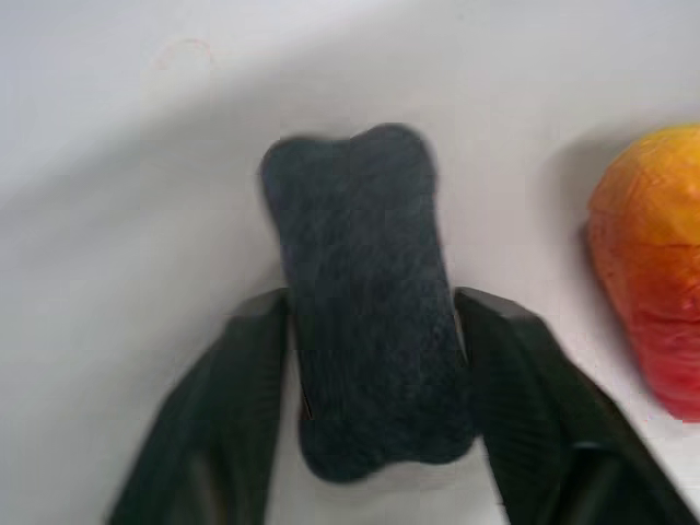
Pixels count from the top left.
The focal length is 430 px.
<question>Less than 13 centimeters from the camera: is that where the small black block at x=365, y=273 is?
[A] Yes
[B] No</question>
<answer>A</answer>
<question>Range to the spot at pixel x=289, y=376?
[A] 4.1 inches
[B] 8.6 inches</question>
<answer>A</answer>
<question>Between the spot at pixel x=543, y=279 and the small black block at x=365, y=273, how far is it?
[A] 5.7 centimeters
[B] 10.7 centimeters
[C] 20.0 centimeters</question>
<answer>A</answer>
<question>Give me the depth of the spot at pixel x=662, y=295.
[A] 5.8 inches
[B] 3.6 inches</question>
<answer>B</answer>
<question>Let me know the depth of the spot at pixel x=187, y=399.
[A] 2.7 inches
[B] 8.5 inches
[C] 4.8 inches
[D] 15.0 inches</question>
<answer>A</answer>
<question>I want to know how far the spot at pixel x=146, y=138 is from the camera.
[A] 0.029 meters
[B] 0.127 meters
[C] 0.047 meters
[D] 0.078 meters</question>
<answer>B</answer>
